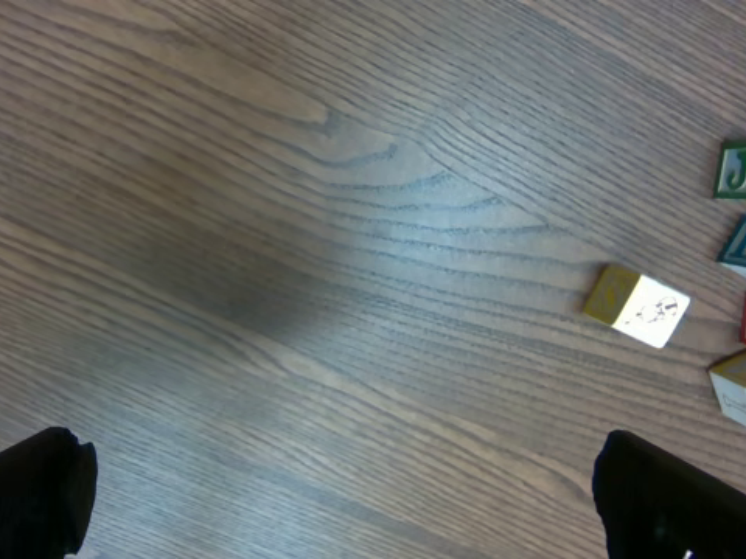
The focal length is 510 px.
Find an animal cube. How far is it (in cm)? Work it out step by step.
Location: (633, 303)
Edges: (624, 331), (650, 278)
Size in pixels = √((650 − 624)² + (331 − 278)²) = 59 px
Physical size ≈ 2.9 cm
Depth = focal length × physical size / size in pixels = 510 × 2.9 / 59 = 25.1 cm
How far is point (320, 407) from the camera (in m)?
0.285
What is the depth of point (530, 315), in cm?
28.2
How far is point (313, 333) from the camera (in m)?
0.277
